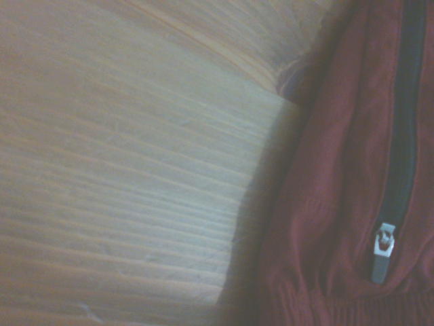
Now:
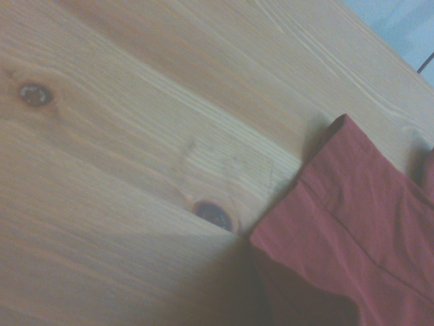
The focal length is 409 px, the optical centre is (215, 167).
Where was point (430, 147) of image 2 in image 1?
out of view
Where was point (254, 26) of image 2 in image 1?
out of view
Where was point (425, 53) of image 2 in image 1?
out of view
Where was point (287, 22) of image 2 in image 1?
out of view
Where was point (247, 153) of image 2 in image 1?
out of view
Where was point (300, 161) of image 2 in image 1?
out of view
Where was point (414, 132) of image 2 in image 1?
out of view
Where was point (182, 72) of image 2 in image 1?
out of view
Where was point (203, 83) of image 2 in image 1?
out of view
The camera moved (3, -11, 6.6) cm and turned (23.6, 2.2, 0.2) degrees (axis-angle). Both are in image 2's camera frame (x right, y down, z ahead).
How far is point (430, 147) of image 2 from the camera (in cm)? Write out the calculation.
Match in image 1: out of view, so can't triangulate
Estimated depth ≈ 33.1 cm
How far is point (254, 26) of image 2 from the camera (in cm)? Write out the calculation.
Match in image 1: out of view, so can't triangulate
Estimated depth ≈ 24.4 cm
